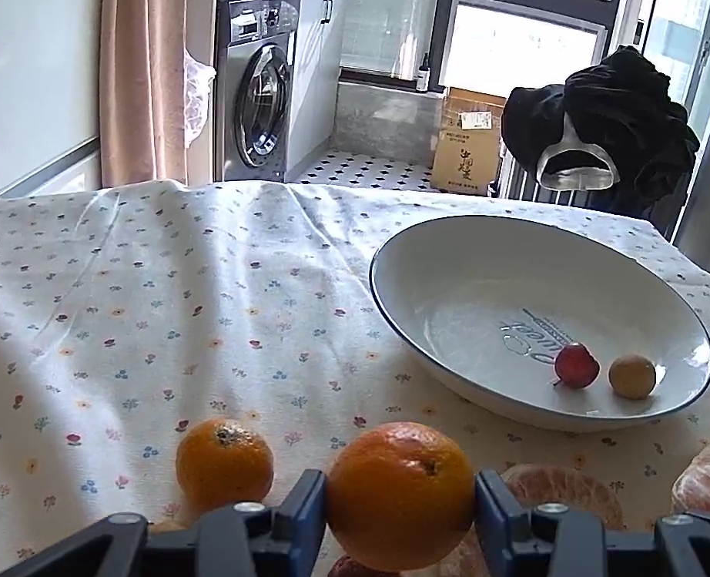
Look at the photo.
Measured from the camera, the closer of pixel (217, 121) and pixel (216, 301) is pixel (216, 301).
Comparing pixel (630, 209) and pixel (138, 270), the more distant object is pixel (630, 209).
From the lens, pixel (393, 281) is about 0.326 meters away.
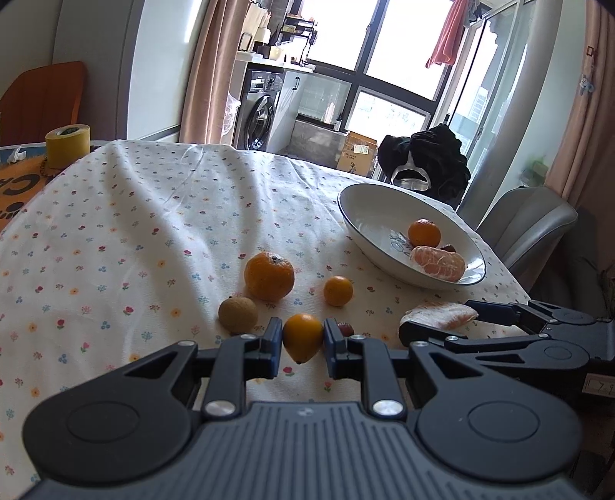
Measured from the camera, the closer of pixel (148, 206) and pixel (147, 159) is pixel (148, 206).
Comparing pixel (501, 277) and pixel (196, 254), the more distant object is pixel (501, 277).
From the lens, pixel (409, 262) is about 0.303 meters away.
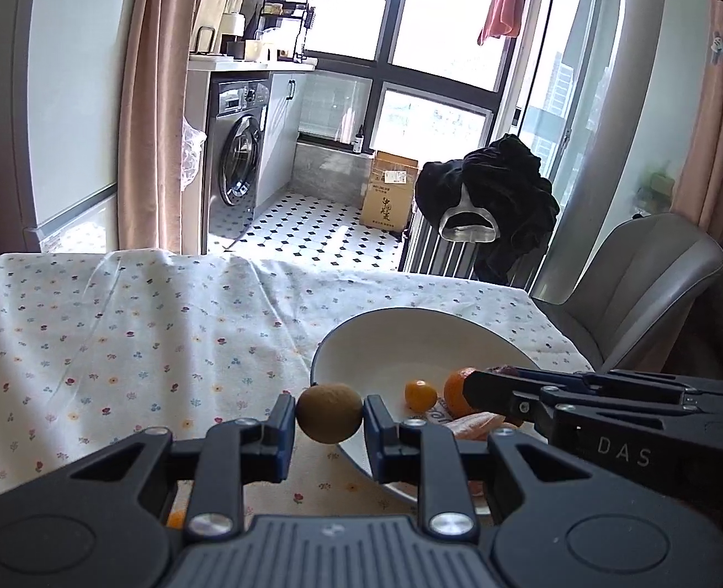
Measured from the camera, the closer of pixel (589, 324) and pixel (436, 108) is pixel (589, 324).
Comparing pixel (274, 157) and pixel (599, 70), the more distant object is pixel (274, 157).
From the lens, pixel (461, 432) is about 0.250 meters away.
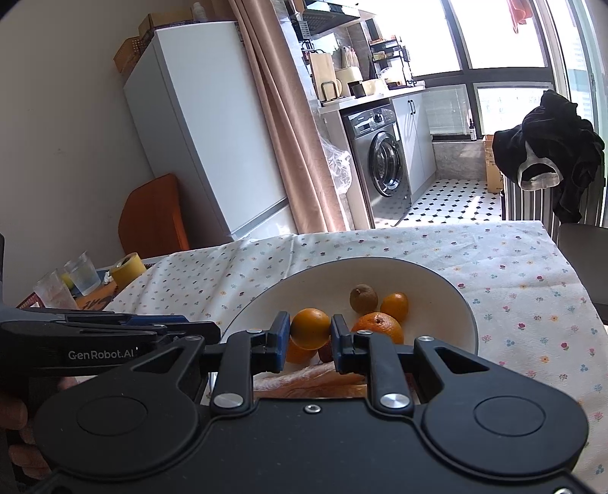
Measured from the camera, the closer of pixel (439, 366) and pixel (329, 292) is pixel (439, 366).
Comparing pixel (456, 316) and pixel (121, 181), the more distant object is pixel (121, 181).
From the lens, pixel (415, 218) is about 1.940 meters away.
